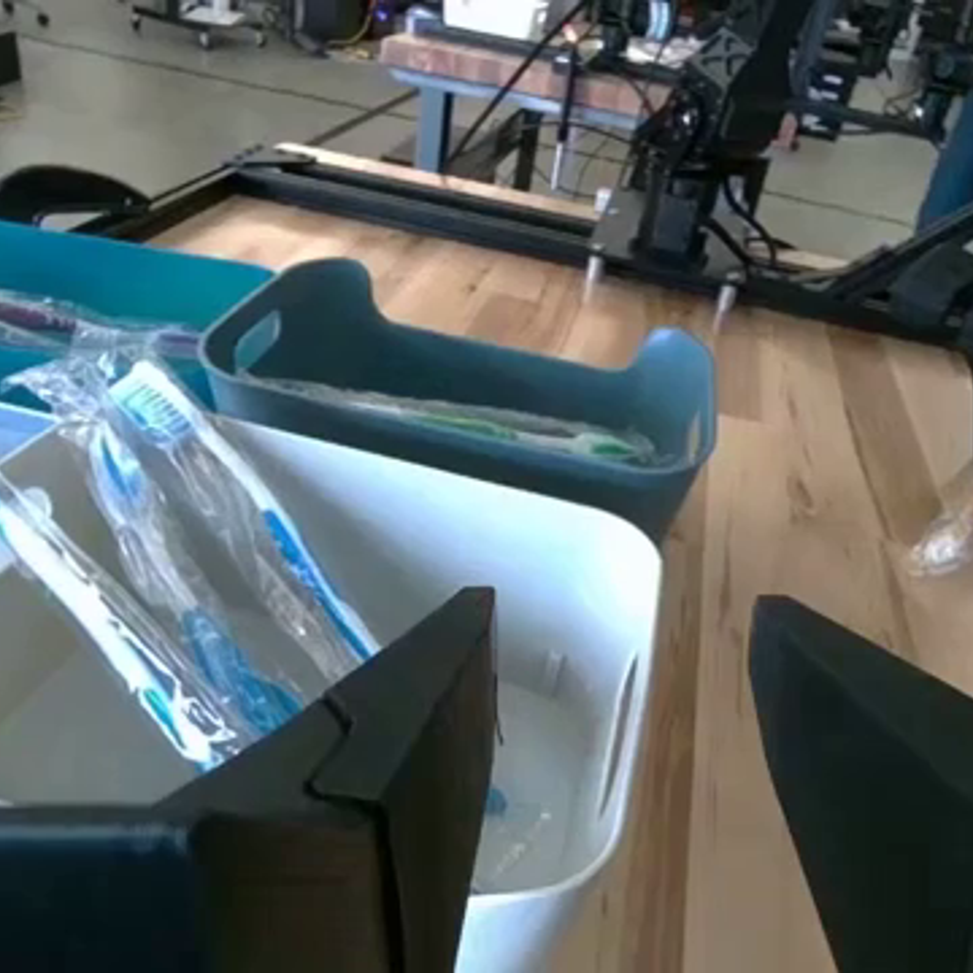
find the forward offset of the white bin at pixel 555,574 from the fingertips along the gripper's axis Still 17.1 cm.
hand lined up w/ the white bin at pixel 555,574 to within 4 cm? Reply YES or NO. NO
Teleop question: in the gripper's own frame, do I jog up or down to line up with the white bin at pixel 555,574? Shift down.
